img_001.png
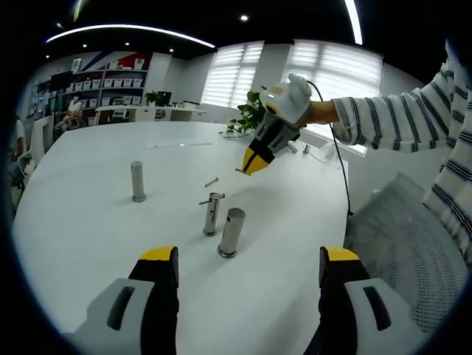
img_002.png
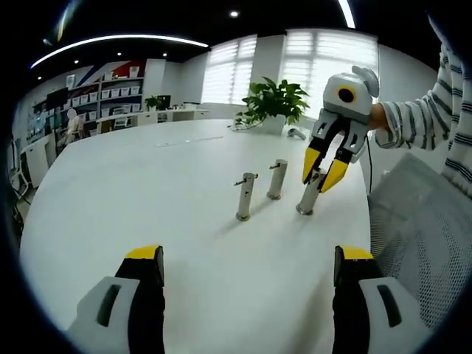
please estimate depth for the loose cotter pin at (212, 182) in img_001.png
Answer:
34 centimeters.
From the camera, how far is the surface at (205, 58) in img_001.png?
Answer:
351 centimeters.
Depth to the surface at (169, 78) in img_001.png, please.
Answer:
403 centimeters.
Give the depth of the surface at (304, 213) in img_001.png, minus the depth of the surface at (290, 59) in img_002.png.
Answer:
-175 centimeters.
